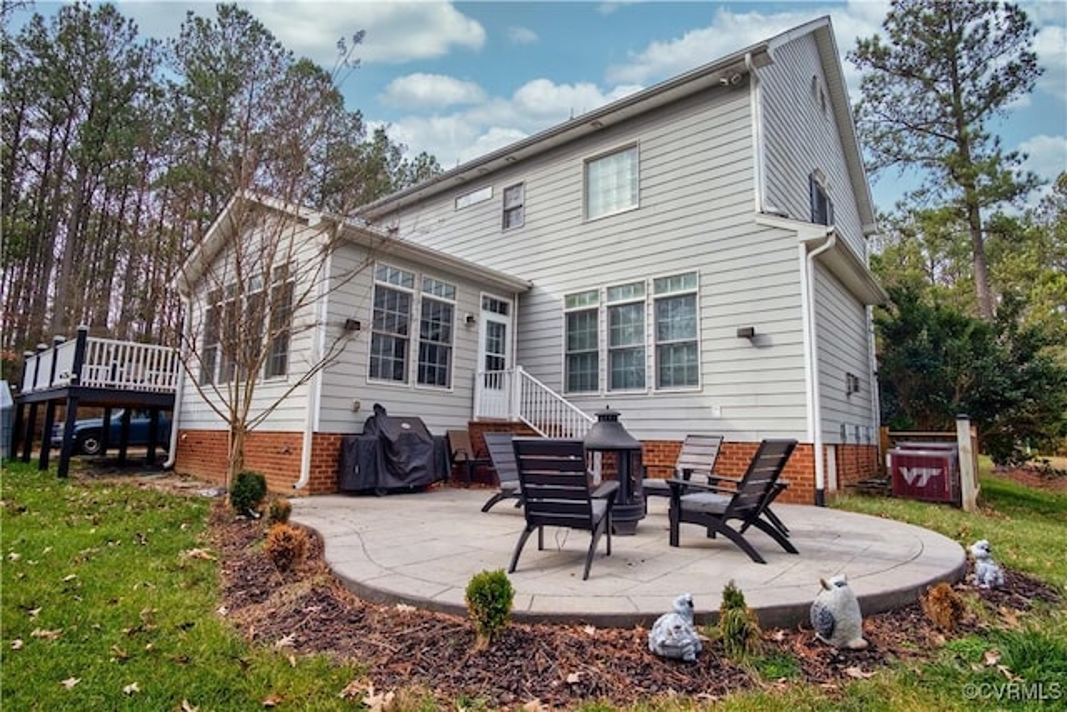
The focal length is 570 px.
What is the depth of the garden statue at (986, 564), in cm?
378.6
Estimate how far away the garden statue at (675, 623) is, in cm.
253.9
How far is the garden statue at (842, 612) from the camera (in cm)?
275.0
